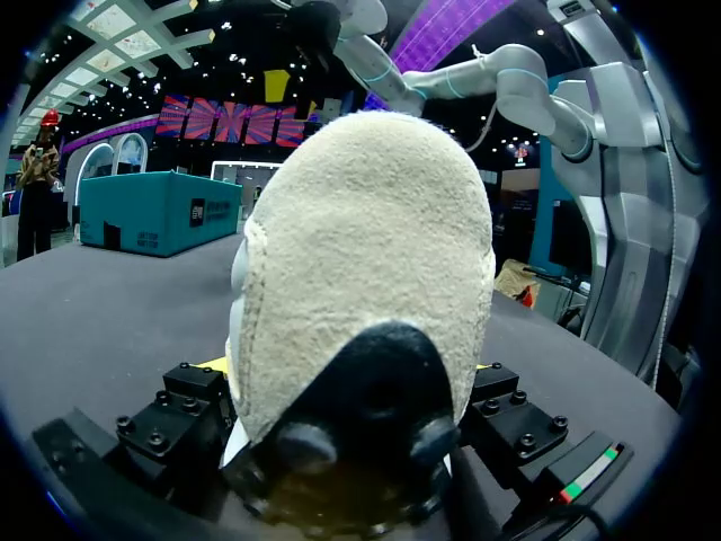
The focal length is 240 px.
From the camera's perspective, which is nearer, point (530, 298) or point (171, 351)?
point (171, 351)

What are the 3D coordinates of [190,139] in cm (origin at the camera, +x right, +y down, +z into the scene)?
(-360.1, -291.9, 381.5)

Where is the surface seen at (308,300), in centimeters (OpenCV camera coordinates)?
(-0.9, 0.6, 4.8)

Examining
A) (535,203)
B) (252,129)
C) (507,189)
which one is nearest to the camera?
(535,203)

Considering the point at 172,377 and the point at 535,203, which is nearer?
the point at 172,377

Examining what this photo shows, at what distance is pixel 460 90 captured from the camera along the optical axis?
438mm

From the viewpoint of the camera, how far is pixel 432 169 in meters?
0.05

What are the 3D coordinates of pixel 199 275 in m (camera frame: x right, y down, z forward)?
(-0.195, 0.007, 0.261)

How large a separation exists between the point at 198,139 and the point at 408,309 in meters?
5.91

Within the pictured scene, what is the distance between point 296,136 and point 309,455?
5.67 metres

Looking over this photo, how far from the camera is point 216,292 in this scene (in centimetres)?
22.4

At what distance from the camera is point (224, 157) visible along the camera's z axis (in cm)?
426.2

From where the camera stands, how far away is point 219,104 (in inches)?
149.00

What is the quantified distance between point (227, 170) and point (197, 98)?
213.0 cm

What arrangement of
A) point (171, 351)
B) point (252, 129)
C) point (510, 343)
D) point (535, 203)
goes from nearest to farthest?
point (171, 351)
point (510, 343)
point (535, 203)
point (252, 129)

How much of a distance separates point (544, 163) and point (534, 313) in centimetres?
248.4

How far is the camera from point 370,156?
1.95 inches

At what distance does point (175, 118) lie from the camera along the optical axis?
3476 millimetres

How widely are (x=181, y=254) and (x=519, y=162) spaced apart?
4.72m

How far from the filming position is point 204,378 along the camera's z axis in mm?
63

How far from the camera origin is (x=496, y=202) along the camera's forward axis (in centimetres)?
392.9
